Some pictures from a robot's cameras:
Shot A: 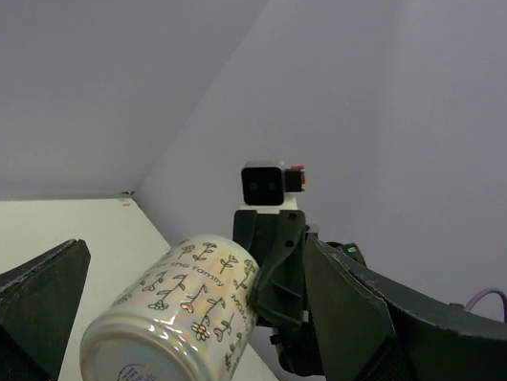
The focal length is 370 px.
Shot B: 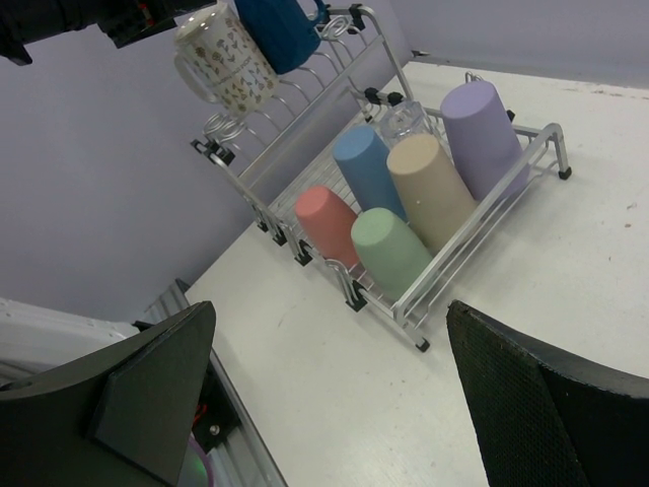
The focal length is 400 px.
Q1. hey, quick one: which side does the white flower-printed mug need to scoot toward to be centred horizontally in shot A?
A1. Right

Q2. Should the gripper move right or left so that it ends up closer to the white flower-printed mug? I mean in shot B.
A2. Left

